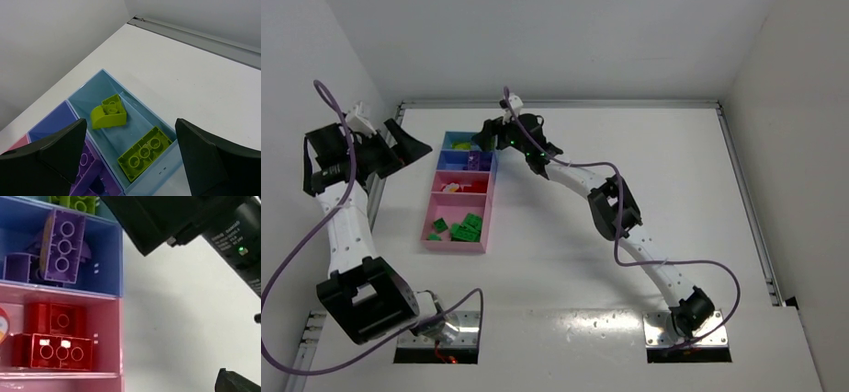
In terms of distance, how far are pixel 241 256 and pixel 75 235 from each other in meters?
0.153

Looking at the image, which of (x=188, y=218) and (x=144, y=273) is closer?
(x=188, y=218)

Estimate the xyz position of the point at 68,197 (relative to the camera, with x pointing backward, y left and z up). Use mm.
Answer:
(-395, 61, 95)

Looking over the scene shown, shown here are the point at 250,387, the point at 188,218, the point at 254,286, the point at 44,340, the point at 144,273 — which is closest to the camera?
the point at 250,387

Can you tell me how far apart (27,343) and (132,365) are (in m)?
0.155

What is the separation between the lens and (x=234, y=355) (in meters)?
0.580

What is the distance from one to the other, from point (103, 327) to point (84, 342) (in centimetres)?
2.4

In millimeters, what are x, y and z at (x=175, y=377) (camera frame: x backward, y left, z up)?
(-503, -58, -108)

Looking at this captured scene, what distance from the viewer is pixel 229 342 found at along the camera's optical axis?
22.75 inches

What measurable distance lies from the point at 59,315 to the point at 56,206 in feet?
0.344

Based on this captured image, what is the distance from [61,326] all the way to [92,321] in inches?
1.31

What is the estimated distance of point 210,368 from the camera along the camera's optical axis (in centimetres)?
54.4

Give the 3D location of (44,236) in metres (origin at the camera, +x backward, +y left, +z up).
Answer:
(-0.359, 0.078, 0.052)

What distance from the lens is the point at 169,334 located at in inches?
20.04

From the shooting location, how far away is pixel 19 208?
1.151 feet

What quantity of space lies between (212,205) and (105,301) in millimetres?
140

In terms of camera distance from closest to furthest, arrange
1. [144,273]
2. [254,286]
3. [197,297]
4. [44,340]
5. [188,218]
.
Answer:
[188,218], [44,340], [254,286], [144,273], [197,297]

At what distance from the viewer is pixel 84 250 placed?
40.9 cm

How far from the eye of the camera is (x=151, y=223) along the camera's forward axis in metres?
0.332

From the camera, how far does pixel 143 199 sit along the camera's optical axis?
1.057 ft

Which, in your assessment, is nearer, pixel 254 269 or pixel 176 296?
pixel 254 269

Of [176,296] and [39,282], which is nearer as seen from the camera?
[39,282]

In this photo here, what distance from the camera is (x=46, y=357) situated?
0.353 m
